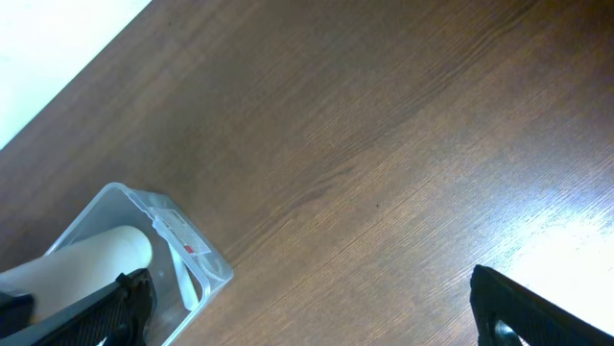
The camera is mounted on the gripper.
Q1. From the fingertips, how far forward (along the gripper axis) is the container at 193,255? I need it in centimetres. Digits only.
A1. 21.4

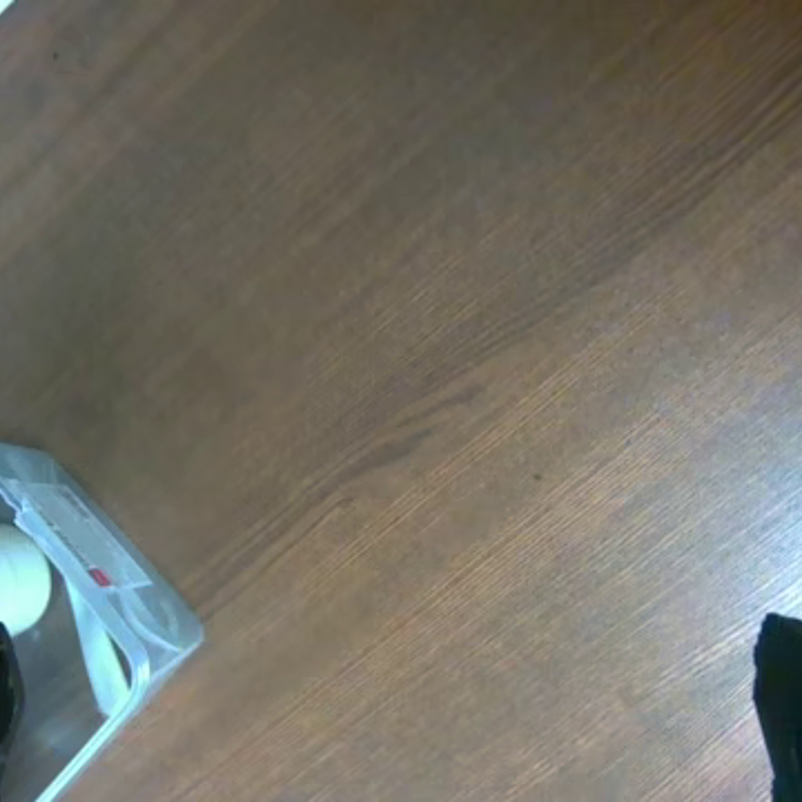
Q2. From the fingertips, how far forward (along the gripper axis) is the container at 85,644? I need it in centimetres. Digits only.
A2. 25.9

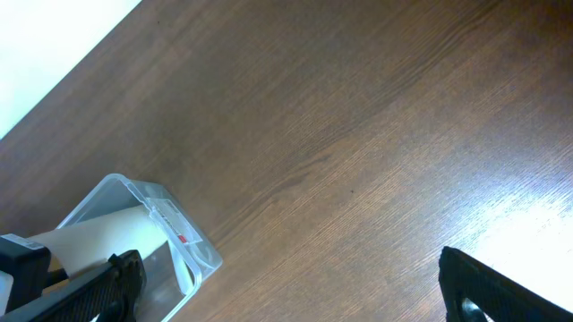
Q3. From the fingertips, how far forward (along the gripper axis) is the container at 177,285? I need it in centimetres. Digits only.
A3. 24.4

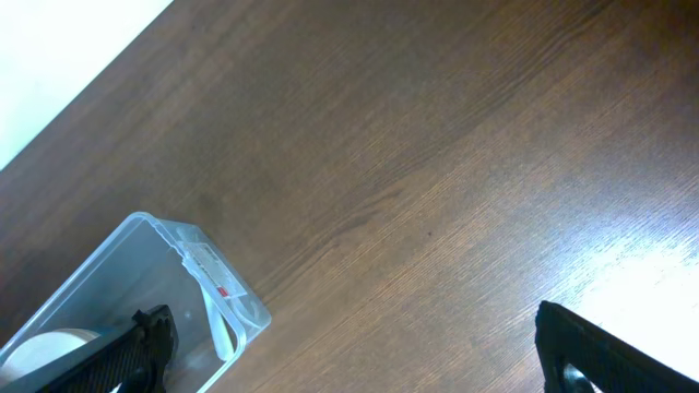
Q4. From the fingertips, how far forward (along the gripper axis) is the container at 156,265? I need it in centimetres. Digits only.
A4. 30.8

